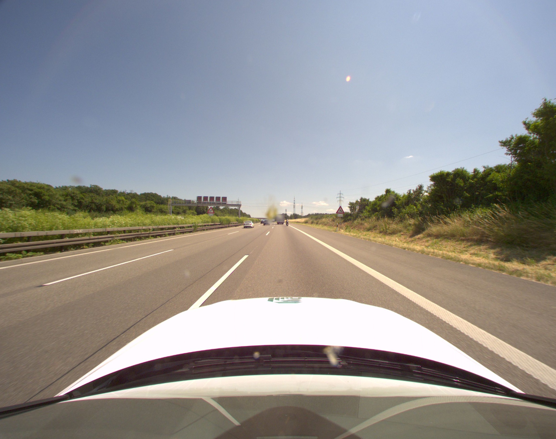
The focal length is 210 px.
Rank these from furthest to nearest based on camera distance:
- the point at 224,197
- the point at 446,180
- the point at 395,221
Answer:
the point at 224,197
the point at 395,221
the point at 446,180

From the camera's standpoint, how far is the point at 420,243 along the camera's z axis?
12504 millimetres

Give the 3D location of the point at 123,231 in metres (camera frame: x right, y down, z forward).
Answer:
(-10.94, 0.89, 14.39)

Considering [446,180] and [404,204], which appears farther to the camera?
[404,204]

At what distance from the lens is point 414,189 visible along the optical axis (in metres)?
20.3

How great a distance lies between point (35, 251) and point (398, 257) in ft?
51.4

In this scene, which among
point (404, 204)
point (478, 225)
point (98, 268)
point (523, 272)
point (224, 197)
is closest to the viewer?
point (523, 272)

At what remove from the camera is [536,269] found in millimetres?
5678

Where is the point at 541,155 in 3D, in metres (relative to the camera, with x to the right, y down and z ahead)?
(12.09, -2.86, 9.67)

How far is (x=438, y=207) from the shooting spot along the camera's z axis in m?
14.8

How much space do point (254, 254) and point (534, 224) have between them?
1086 cm

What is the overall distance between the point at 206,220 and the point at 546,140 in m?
30.3

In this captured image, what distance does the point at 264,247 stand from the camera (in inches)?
455

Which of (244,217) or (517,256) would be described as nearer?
(517,256)

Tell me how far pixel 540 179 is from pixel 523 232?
4469mm

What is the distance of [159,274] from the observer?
19.8ft

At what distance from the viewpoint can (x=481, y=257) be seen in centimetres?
797

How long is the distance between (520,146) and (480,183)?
3406 millimetres

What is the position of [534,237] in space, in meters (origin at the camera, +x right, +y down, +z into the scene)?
(9.55, 0.71, 7.87)

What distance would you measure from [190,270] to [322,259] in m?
4.52

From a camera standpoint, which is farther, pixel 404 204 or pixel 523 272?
pixel 404 204

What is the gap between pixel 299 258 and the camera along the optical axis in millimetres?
8082

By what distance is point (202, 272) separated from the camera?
6.20m
